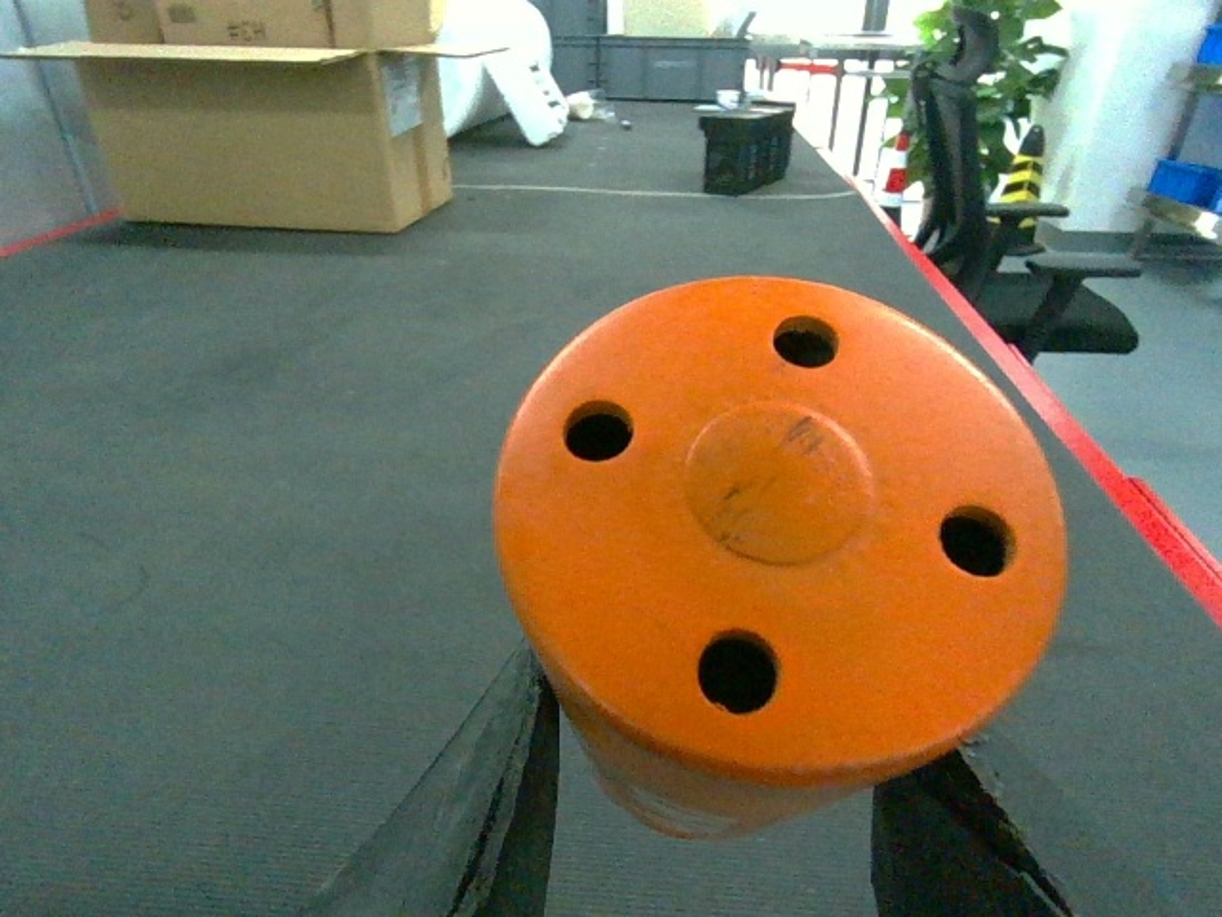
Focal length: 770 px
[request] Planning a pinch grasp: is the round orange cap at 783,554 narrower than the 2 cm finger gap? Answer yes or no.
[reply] No.
